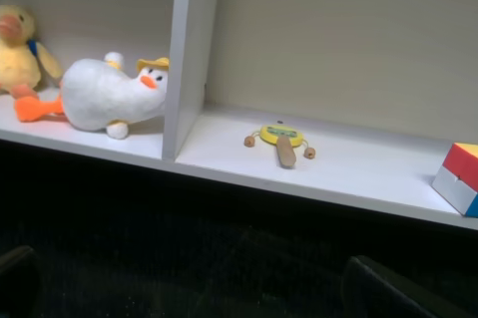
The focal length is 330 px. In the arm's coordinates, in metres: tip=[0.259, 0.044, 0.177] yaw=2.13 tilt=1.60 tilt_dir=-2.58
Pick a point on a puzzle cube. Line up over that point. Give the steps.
Puzzle cube: pixel (474, 181)
Going straight down, the gripper lands: below the picture
Offset right in the picture ≈ 0.246 m
Offset up in the picture ≈ 0.171 m
Picture right, in the arm's axes = (cos(yaw), sin(yaw)) = (cos(2.13), sin(2.13)) = (-0.531, 0.848)
Picture up, in the arm's axes = (-sin(yaw), cos(yaw)) = (-0.848, -0.531)
Move = offset right × picture right + offset up × picture up = 0.246 × (-0.531, 0.848) + 0.171 × (-0.848, -0.531) = (-0.276, 0.118) m
Target = tip + move = (0.259, 0.044) + (-0.276, 0.118) = (-0.017, 0.162) m
Distance to move = √((-0.276)² + 0.118²) = 0.300 m
Lined up before moving (within 0.02 m)? 0.300 ≥ 0.02, so no
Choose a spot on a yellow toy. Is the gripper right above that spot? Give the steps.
Yellow toy: pixel (13, 52)
Going straight down, the gripper lands: below the picture
Offset right in the picture ≈ -0.236 m
Offset up in the picture ≈ 0.347 m
Picture right, in the arm's axes = (cos(yaw), sin(yaw)) = (cos(2.13), sin(2.13)) = (-0.531, 0.848)
Picture up, in the arm's axes = (-sin(yaw), cos(yaw)) = (-0.848, -0.531)
Move = offset right × picture right + offset up × picture up = -0.236 × (-0.531, 0.848) + 0.347 × (-0.848, -0.531) = (-0.169, -0.384) m
Target = tip + move = (0.259, 0.044) + (-0.169, -0.384) = (0.090, -0.340) m
Distance to move = √((-0.169)² + (-0.384)²) = 0.420 m
Lined up (within 0.02 m)? 0.420 ≥ 0.02, so no
